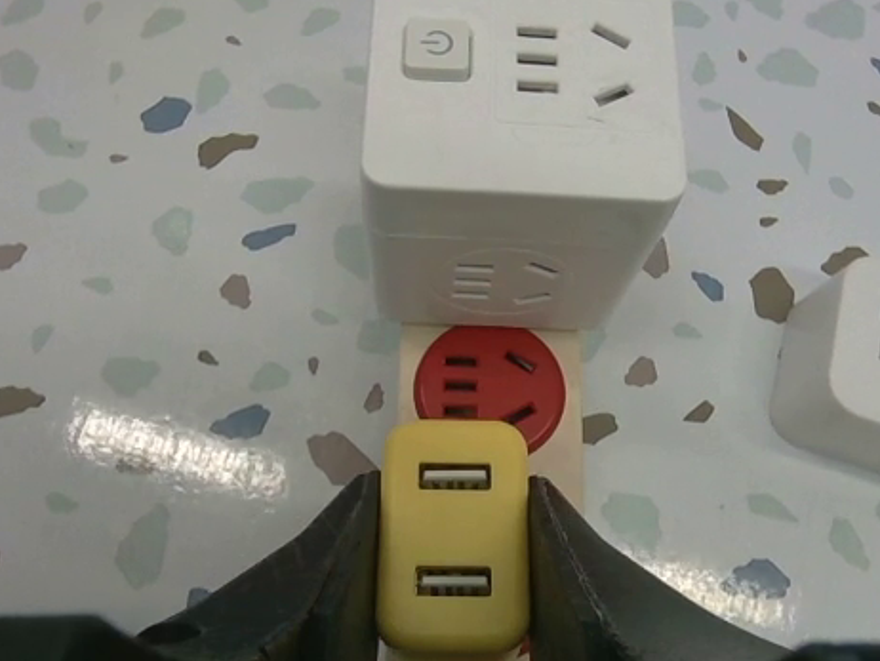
What's the depth to the yellow plug at <452, 522>?
[A] 45 cm [B] 13 cm [C] 82 cm [D] 24 cm
B
how long is the thing, the yellow plug at <452, 522>
[A] 2 cm [B] 8 cm [C] 4 cm
C
I'd like to know the distance between the white cube adapter at <524, 174> and the yellow plug at <452, 522>.
[A] 1 cm [B] 6 cm [C] 2 cm [D] 4 cm
B
